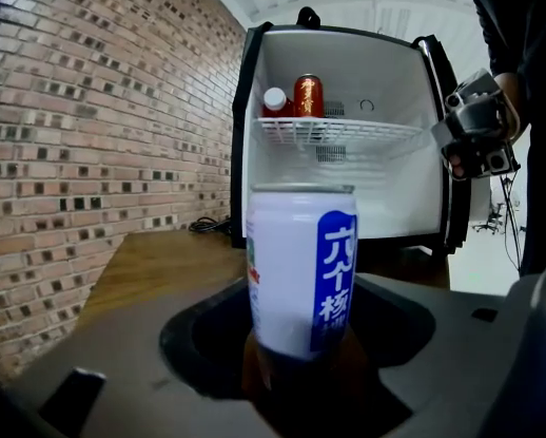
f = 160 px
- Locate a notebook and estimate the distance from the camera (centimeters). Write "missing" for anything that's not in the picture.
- missing
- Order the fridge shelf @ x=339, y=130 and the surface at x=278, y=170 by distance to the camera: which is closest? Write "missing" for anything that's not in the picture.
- the fridge shelf @ x=339, y=130
